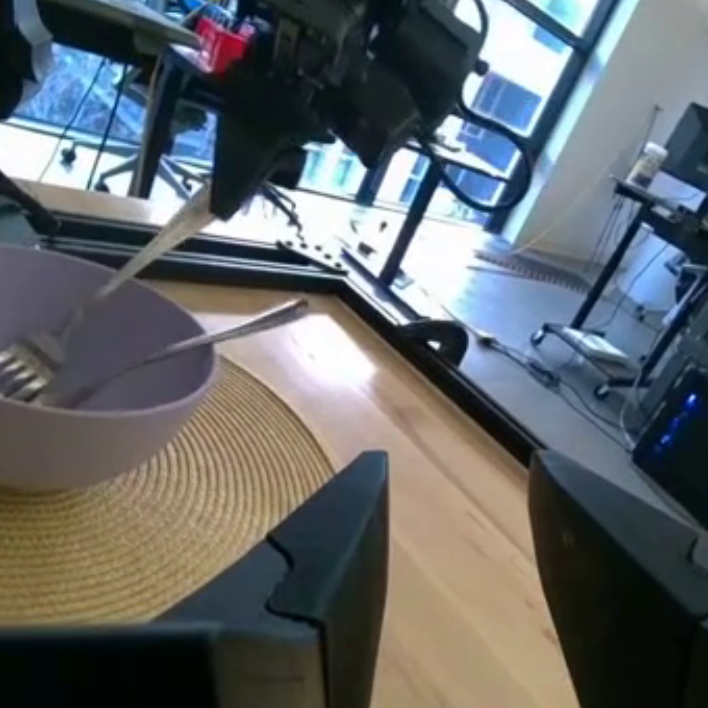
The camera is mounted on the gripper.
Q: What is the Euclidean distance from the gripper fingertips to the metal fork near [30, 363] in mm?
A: 332 millimetres
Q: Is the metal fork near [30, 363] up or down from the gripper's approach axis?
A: down
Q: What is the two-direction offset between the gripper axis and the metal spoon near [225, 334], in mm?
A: 102 millimetres to the left / 54 millimetres down
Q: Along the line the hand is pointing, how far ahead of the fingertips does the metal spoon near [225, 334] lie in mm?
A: 236 millimetres
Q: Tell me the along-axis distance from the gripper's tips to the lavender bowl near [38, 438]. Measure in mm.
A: 138 millimetres
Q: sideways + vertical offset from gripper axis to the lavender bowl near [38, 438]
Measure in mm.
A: 152 millimetres to the left / 64 millimetres down
